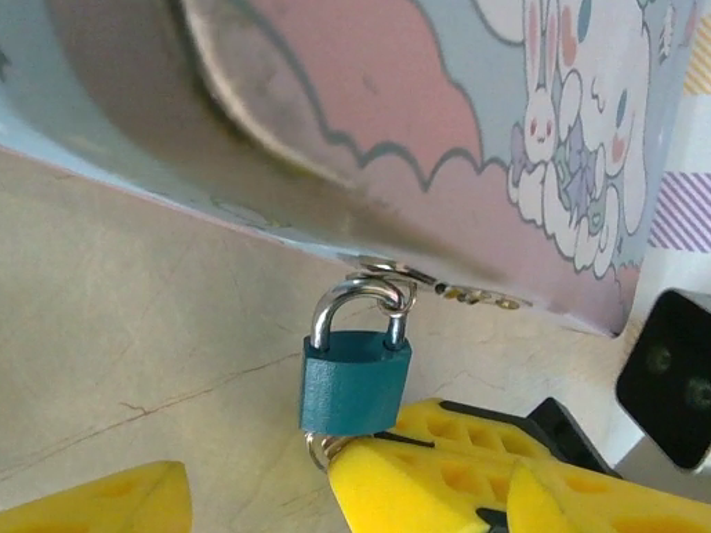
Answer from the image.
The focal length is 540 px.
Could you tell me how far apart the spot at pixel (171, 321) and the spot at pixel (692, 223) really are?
The distance is about 65.8cm.
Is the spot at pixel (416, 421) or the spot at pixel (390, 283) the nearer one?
The spot at pixel (390, 283) is nearer the lens.
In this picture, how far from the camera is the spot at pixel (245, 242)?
About 13.7cm from the camera.
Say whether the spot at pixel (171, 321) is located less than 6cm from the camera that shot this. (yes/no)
No.
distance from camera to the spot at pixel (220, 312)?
13.4cm.
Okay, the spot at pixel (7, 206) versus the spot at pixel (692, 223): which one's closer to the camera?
It looks like the spot at pixel (7, 206) is nearer.
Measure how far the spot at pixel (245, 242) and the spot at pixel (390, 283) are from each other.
Straight line: 4.1cm.
